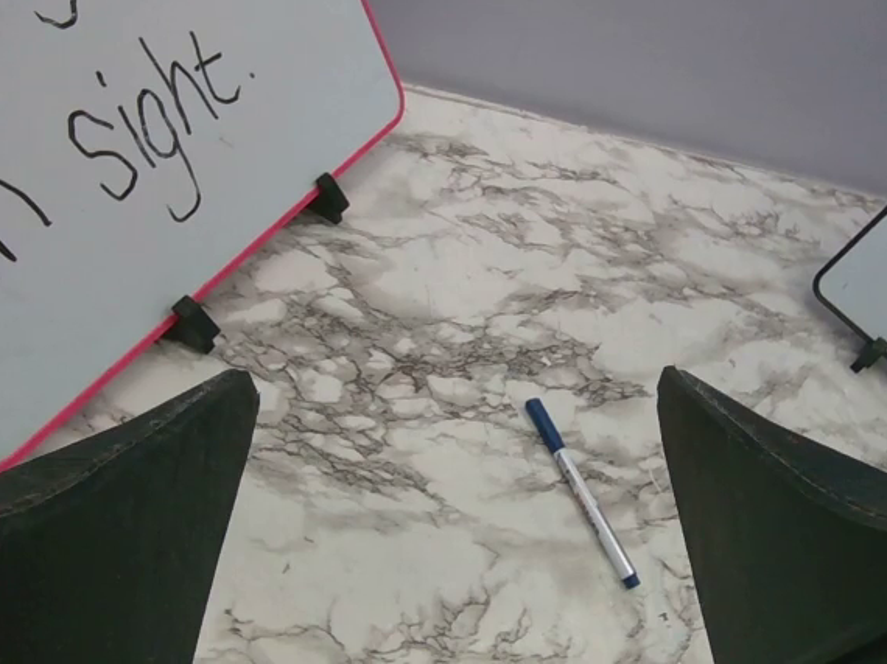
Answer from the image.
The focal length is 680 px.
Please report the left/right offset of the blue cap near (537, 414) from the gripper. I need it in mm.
right by 45
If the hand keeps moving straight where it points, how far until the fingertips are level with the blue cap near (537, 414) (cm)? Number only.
16.7
